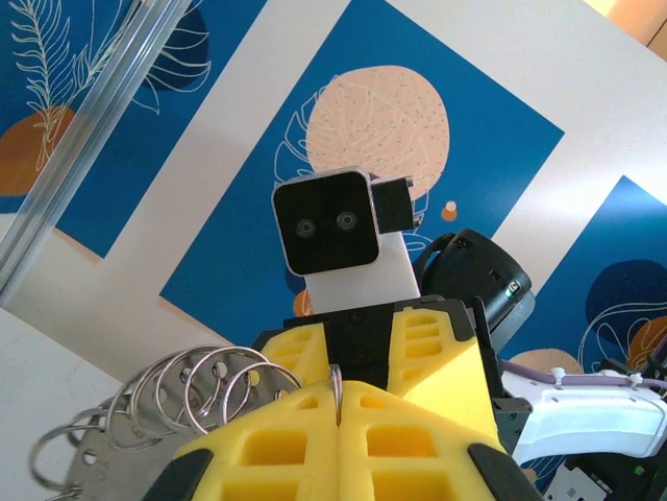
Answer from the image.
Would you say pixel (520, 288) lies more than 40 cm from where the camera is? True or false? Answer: false
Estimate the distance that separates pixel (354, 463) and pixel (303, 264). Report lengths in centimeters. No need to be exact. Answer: roughly 13 cm
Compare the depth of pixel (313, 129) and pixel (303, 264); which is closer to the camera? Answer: pixel (303, 264)
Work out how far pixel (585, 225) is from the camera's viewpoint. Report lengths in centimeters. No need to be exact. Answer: roughly 70 cm
